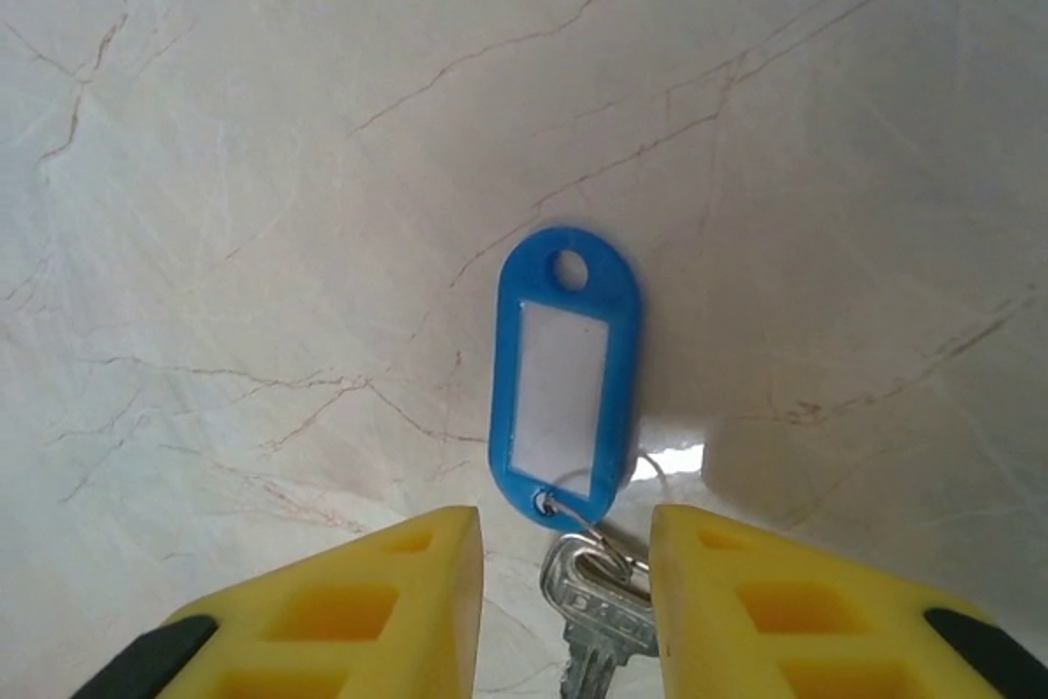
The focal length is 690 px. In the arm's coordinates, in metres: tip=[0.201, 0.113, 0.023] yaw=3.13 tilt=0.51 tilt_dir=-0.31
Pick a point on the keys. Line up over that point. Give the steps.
Keys: at (565, 381)
Spot straight below the gripper: (605, 487)
Error right in the picture ≈ -0.006 m
Error up in the picture ≈ 0.016 m
Picture right, in the arm's axes = (cos(yaw), sin(yaw)) = (cos(3.13), sin(3.13)) = (-1.000, 0.012)
Picture up, in the arm's axes = (-sin(yaw), cos(yaw)) = (-0.012, -1.000)
Move = error right × picture right + error up × picture up = -0.006 × (-1.000, 0.012) + 0.016 × (-0.012, -1.000) = (0.006, -0.016) m
Target = tip + move = (0.201, 0.113) + (0.006, -0.016) = (0.207, 0.097) m
Length of the move = √(0.006² + (-0.016)²) = 0.017 m
Lined up before the move (within 0.02 m)? 0.017 < 0.02, so yes
